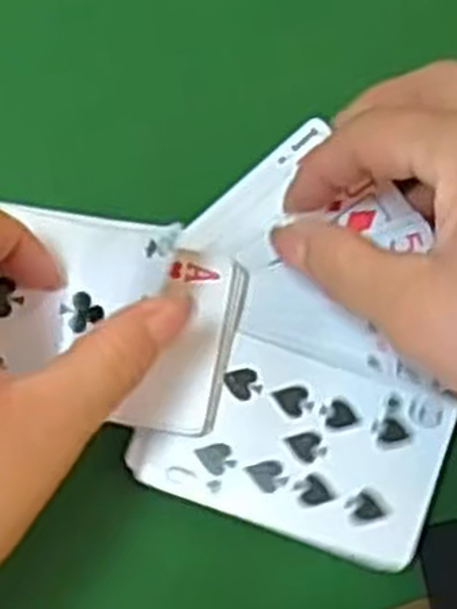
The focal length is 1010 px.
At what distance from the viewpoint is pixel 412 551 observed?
12.02 inches

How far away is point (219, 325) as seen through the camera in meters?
0.332

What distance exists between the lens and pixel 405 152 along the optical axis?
11.20 inches

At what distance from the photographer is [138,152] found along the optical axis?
371 mm

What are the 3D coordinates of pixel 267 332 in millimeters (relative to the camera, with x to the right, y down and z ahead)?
(13, 10, 337)

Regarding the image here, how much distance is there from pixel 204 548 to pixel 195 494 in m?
0.018

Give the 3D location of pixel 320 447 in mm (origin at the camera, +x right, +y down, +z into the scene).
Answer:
(29, 46, 322)

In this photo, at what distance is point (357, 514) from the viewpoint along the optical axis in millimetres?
313

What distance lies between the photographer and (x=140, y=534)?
32.3cm

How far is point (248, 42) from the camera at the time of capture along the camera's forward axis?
0.385 metres

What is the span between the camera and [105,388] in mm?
275

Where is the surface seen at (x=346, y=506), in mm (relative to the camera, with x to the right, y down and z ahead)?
(37, 64, 314)

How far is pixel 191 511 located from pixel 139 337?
6.9cm

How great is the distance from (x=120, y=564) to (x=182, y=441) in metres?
0.045

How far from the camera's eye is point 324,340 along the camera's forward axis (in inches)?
13.18
